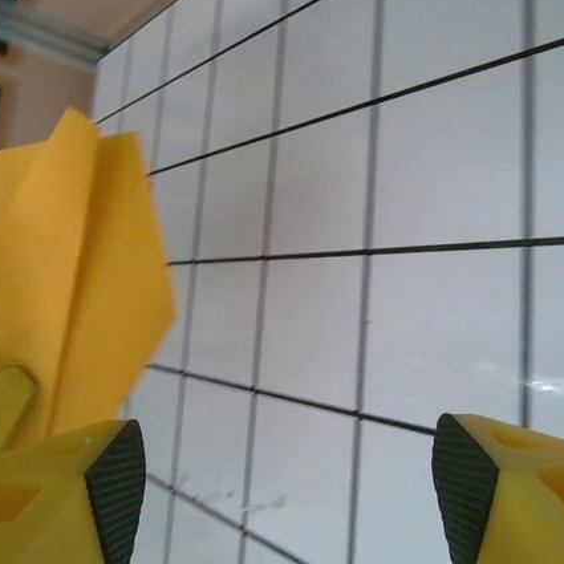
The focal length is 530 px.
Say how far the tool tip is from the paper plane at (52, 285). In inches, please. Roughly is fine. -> 7 inches.
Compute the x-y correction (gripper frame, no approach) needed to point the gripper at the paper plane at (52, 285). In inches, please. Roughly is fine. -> Left by 4 inches, then down by 2 inches.
